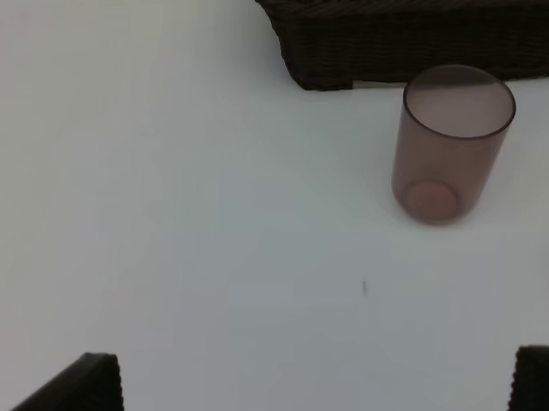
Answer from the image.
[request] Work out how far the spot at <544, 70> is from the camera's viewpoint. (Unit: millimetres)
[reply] 527 mm
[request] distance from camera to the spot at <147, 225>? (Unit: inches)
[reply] 18.1 in
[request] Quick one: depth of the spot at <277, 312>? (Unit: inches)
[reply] 16.0 in
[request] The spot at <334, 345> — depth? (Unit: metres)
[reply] 0.389 m
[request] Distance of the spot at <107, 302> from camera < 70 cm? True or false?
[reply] true
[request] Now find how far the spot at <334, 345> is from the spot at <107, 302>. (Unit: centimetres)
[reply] 15.3 cm
